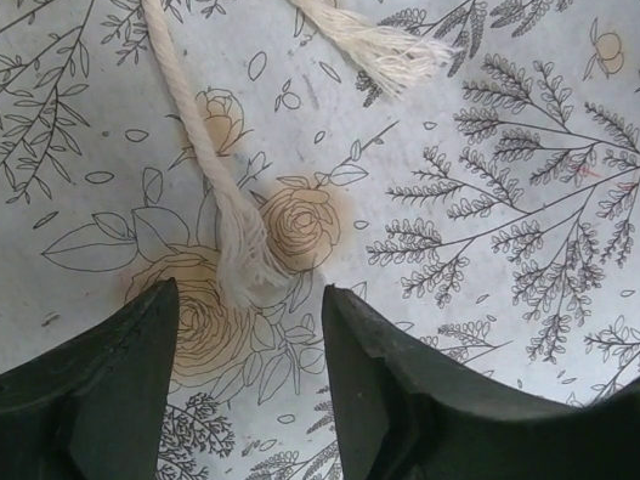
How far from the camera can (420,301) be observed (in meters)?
0.174

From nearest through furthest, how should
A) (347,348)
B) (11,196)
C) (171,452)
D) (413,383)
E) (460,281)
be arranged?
(413,383) → (347,348) → (11,196) → (171,452) → (460,281)

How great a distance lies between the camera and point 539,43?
175mm

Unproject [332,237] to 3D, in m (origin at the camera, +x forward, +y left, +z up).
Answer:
(0.162, -0.003, 0.001)

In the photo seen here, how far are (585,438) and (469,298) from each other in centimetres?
14.3

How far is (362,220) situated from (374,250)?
11 mm

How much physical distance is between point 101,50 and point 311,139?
0.209 ft

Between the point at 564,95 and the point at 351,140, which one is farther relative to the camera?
the point at 564,95

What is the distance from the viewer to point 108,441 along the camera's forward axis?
7.9 cm

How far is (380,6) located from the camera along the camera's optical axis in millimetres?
157

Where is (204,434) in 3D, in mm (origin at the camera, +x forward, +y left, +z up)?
(158, 36, -60)

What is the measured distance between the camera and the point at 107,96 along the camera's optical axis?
0.136 m

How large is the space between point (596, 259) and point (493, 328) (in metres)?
0.045

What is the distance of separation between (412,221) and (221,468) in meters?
0.098

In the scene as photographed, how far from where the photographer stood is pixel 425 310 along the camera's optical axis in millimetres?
175

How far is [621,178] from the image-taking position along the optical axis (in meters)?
0.191

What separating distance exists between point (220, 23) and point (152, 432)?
0.108 metres

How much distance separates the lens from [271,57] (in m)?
0.149

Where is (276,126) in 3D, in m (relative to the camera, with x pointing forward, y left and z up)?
(0.152, 0.013, 0.033)

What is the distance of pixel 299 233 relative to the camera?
0.159 meters

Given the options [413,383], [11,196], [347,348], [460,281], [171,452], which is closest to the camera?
[413,383]

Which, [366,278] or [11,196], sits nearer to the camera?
[11,196]

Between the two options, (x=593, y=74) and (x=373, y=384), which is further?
(x=593, y=74)
